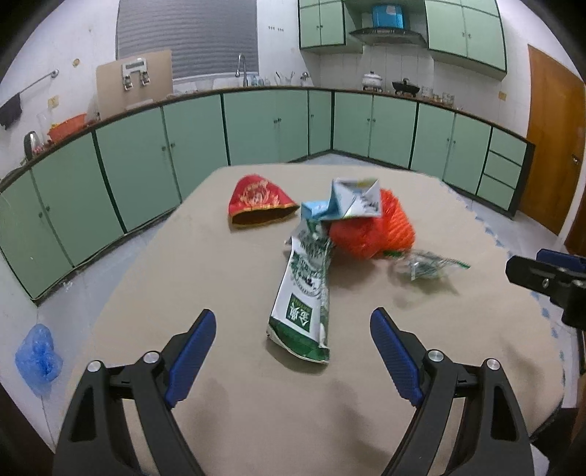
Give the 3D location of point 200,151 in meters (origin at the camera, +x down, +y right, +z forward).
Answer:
(-0.644, -0.611, 1.290)

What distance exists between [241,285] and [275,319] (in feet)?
0.264

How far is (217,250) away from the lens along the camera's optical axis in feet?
0.856

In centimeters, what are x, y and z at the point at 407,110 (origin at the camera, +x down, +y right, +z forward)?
(-126.2, 104.4, 157.1)

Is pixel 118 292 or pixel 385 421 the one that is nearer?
pixel 385 421

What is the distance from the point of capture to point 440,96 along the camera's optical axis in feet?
4.514

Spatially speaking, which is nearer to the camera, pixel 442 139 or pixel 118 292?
pixel 118 292

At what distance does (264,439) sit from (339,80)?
10.340ft

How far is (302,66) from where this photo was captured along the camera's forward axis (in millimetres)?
2050

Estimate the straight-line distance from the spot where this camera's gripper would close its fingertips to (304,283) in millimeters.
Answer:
58

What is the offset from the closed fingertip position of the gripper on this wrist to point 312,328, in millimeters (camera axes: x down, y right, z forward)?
(26, 15, 32)

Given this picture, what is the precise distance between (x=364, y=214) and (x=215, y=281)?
16.0 cm

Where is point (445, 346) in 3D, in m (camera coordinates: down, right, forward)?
(0.086, 0.134, 0.151)

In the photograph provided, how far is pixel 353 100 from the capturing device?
1865 mm

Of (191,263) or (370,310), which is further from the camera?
(191,263)

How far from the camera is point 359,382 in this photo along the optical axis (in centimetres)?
13.8

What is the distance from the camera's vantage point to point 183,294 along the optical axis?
0.206 metres

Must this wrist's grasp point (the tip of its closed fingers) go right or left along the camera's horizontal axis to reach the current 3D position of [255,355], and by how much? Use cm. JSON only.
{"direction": "left", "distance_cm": 2.9}

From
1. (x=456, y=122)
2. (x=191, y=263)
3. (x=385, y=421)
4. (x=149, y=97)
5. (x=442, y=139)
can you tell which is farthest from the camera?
(x=442, y=139)

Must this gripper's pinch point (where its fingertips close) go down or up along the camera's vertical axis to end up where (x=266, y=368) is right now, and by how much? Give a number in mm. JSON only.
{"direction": "down", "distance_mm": 55}

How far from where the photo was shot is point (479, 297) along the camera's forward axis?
0.611 ft

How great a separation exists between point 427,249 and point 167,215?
1.472 m

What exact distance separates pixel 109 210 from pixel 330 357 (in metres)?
1.396

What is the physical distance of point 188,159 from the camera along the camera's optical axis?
49.42 inches

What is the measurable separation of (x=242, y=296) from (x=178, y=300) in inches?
2.64

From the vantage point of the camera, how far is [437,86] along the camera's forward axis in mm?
1524

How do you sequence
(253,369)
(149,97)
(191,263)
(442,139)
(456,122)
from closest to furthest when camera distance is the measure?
(253,369) < (191,263) < (149,97) < (456,122) < (442,139)
